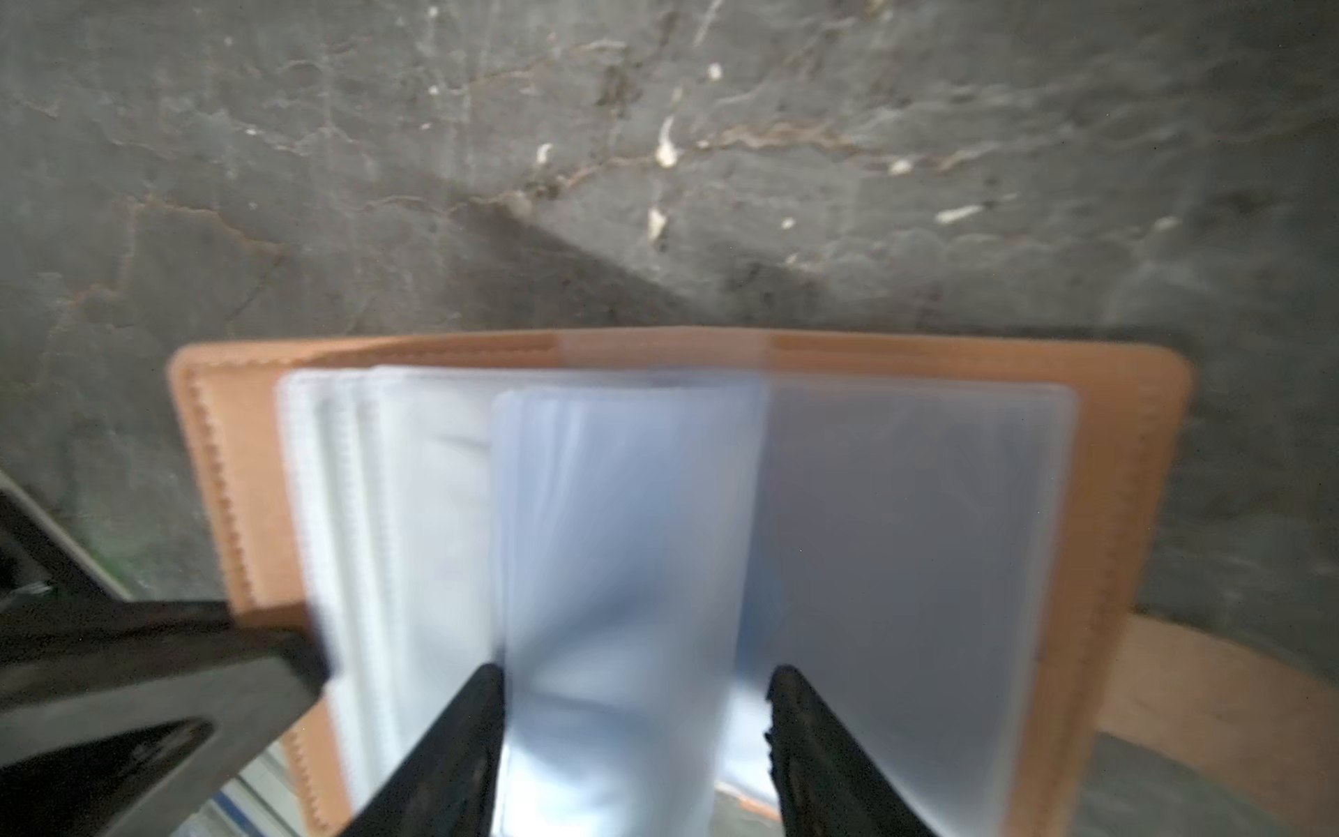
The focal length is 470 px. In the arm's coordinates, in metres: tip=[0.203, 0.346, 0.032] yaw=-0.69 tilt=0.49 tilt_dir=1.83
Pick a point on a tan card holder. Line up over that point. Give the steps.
Tan card holder: at (1127, 381)
Spot straight below the gripper: (670, 624)
Gap right in the picture: about 0.075 m
Gap up in the picture: about 0.059 m
Picture right, in the arm's axes = (cos(yaw), sin(yaw)) = (cos(-0.69), sin(-0.69)) = (0.771, -0.637)
Picture up, in the arm's axes = (-sin(yaw), cos(yaw)) = (0.637, 0.771)
Move = gap right * picture right + gap up * picture up = 0.075 * (0.771, -0.637) + 0.059 * (0.637, 0.771) = (0.095, -0.002) m
New position = tip + move = (0.203, 0.346) + (0.095, -0.002) = (0.298, 0.344) m
Length of the move = sqrt(0.095^2 + (-0.002)^2) = 0.095 m
Already lined up (within 0.02 m)? 0.095 >= 0.02, so no
